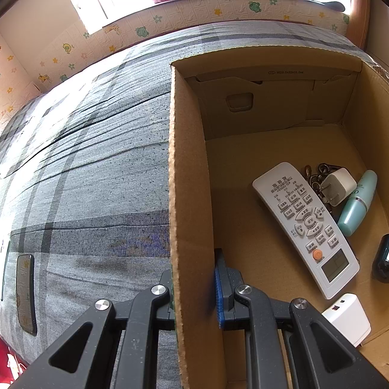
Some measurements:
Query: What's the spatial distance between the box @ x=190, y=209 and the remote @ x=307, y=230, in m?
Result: 0.112 m
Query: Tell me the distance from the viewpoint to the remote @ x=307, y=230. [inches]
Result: 5.3 in
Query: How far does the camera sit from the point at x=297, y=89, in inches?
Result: 6.2 in
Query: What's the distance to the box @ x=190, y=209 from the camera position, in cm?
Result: 8.9 cm
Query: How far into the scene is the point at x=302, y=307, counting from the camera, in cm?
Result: 5.8 cm
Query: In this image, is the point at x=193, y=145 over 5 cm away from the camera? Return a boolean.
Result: true
